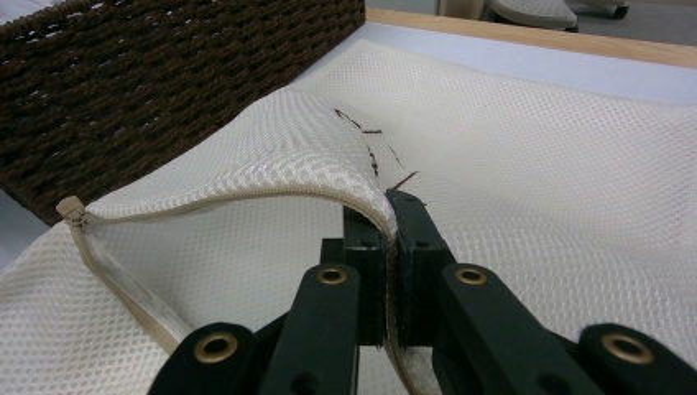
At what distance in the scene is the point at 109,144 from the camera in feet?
0.734

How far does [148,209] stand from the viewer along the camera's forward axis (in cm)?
13.6

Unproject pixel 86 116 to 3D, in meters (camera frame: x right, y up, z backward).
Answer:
(-0.154, 0.048, -0.209)

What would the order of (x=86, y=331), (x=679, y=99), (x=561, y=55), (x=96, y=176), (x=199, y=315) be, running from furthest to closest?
1. (x=561, y=55)
2. (x=679, y=99)
3. (x=96, y=176)
4. (x=199, y=315)
5. (x=86, y=331)

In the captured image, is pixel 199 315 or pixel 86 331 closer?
pixel 86 331

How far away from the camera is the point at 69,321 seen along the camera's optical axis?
0.500ft

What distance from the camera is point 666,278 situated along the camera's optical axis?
16.7 centimetres

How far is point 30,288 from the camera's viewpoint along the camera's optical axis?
15.6 centimetres

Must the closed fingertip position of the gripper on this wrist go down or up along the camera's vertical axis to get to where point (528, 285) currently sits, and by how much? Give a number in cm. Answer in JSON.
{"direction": "down", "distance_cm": 3.4}

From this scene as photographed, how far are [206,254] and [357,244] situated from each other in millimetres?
145

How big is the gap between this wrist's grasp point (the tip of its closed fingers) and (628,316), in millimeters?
124

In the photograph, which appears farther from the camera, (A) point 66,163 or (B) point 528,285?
(A) point 66,163

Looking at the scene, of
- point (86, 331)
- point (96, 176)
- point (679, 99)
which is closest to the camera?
point (86, 331)

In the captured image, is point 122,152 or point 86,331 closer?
point 86,331

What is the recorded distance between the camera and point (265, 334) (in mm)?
64

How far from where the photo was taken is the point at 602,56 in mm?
325

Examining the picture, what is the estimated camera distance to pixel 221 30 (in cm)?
26.0

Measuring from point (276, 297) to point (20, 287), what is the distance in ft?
0.363

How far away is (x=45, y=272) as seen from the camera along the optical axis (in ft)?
0.526

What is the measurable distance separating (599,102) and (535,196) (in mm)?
106

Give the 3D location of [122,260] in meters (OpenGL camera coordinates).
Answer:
(-0.110, -0.031, -0.174)

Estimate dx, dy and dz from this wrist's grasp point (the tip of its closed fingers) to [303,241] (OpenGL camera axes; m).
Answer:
(-0.035, -0.019, -0.096)

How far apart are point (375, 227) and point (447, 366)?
35mm

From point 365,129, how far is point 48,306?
0.712ft

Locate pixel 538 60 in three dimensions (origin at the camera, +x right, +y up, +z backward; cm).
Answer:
(17.7, 12.8, -33.1)

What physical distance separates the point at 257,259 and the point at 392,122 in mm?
151

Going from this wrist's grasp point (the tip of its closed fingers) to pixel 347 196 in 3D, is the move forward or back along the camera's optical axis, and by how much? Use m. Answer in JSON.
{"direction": "back", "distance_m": 0.021}
